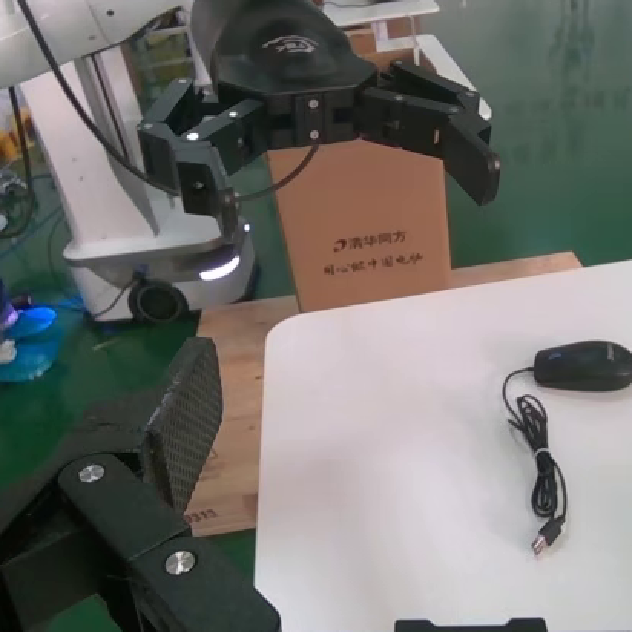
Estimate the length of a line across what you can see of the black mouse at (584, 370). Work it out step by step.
Actual span ≈ 5.2 cm
Opposite edges: (584, 341), (584, 391)
Span in pixels = 391 − 341 = 50 px
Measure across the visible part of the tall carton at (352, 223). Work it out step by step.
Actual span ≈ 38.3 cm
Opposite edges: (282, 235), (447, 207)
Span in pixels = √((447 − 282)² + (235 − 207)²) = 167 px
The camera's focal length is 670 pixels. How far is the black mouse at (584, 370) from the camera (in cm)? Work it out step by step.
Depth = focal length × actual span / span in pixels = 670 × 5.2 / 50 = 69.7 cm
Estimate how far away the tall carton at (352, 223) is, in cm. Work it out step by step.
Depth = focal length × actual span / span in pixels = 670 × 38.3 / 167 = 153.7 cm
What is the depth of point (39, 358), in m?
2.24
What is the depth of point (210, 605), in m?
0.07
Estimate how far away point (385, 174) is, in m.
1.47
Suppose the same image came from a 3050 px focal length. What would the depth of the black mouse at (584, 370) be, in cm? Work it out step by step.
Depth = focal length × actual span / span in pixels = 3050 × 5.2 / 50 = 317.2 cm
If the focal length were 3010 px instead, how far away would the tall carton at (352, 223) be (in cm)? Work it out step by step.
Depth = focal length × actual span / span in pixels = 3010 × 38.3 / 167 = 690.3 cm
